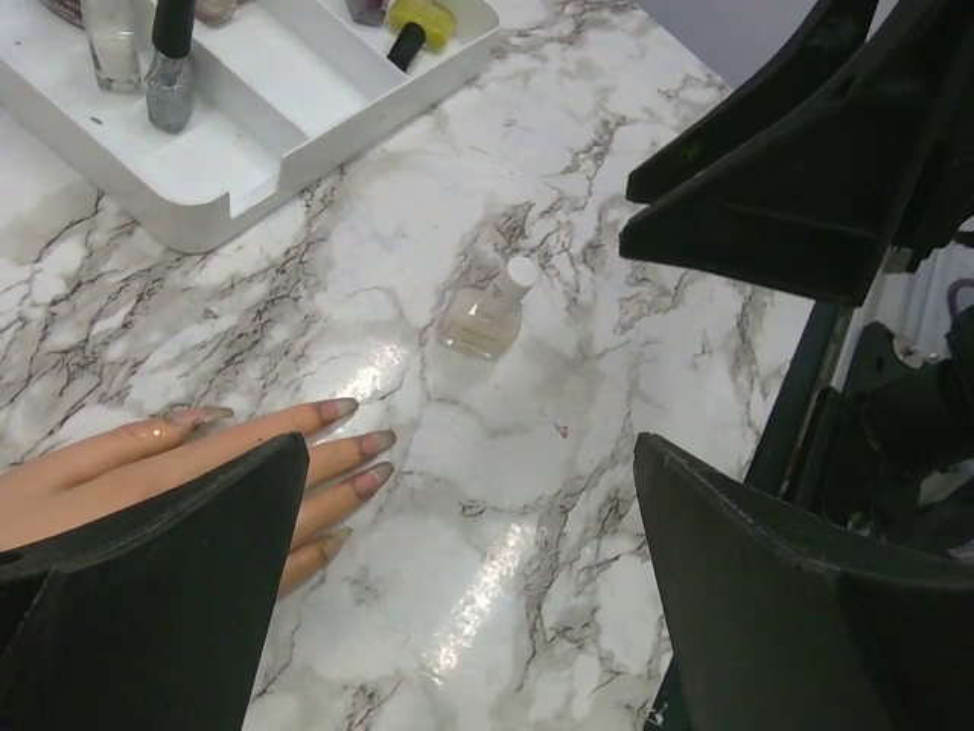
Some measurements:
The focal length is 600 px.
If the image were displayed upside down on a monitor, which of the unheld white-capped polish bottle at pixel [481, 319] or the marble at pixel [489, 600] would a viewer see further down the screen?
The unheld white-capped polish bottle
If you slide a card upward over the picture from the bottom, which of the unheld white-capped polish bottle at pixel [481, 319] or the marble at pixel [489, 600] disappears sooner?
The marble
